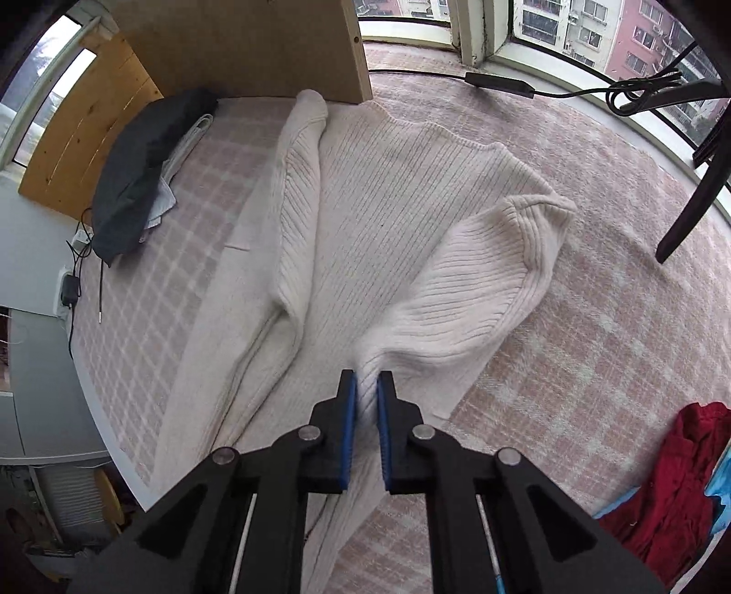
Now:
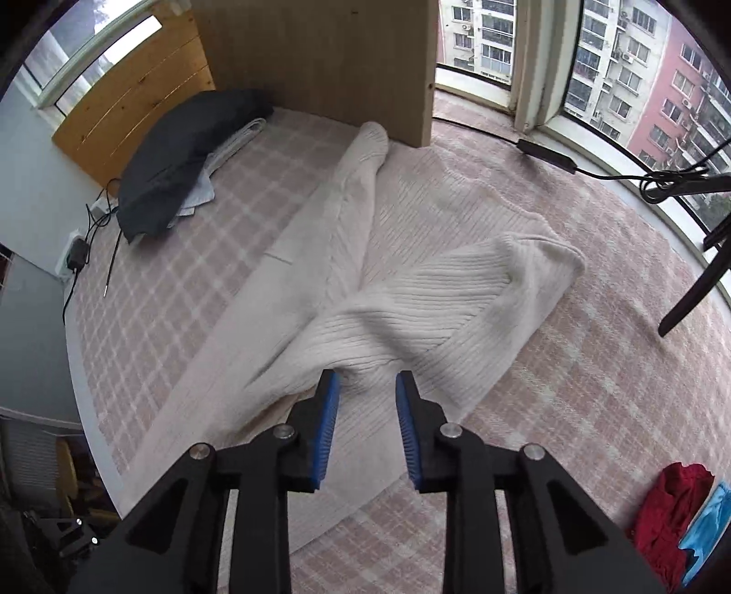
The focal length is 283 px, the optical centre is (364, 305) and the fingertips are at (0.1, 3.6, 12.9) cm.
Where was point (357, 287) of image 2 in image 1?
[313, 259]
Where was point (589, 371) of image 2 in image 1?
[581, 309]
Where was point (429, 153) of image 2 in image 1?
[371, 106]
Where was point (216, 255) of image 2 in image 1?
[186, 257]
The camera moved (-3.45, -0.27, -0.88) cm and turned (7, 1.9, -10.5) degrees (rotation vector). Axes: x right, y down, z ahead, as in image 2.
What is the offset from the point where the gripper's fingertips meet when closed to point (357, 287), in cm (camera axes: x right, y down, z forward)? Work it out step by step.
Match in image 1: (313, 259)
Lens distortion: small
Without the rotation = (313, 259) rotated by (-7, -1.9, 10.5) degrees = (310, 284)
Disparity in x = 310 - 357 = -47 px
Pixels from centre = 310 - 364 = -54 px
Depth = (focal length · move right - pixels from centre · move ahead) / disparity = (283 · (-3.45) - (-54) · (-0.88)) / (-47) = (-976.35 - 47.52) / (-47) = -1023.87 / (-47) = 21.8 cm
Right of the camera = (x - centre x) · depth / focal length = (357 - 364) · 21.8 / 283 = -0.5 cm
Down from the camera = (y - centre y) · depth / focal length = (287 - 305) · 21.8 / 283 = -1.4 cm
Offset = (right, down, depth) - fingertips = (-0.5, -1.4, 21.8) - (0.1, 3.6, 12.9) = (-0.6, -5.0, 8.9) cm
Between the fingers? no
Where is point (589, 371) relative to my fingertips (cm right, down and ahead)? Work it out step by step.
Match in image 1: (581, 309)
Lens distortion: too large to triangulate
Depth by eye ≈ 16.0 cm
Right of the camera ≈ 17.2 cm
Down from the camera ≈ 5.0 cm
Offset = (right, down, depth) - fingertips = (17.2, 5.0, 16.0) - (0.1, 3.6, 12.9) = (17.1, 1.4, 3.1) cm
Between the fingers? no
